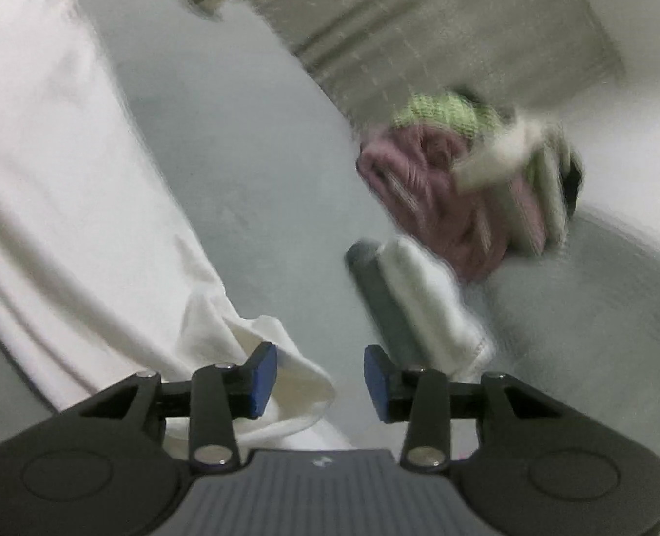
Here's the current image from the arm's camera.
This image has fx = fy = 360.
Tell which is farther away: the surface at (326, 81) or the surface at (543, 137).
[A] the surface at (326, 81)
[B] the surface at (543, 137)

[A]

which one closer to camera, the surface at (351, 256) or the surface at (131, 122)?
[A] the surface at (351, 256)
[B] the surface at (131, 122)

[B]

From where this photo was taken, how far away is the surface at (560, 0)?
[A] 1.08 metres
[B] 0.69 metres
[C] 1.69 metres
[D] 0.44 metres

[C]

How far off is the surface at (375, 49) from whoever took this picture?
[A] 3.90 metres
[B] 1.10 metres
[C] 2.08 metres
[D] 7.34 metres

[C]

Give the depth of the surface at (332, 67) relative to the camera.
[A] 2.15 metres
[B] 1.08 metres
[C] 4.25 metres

[A]

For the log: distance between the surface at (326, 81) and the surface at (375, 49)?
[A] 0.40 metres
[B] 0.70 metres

[A]

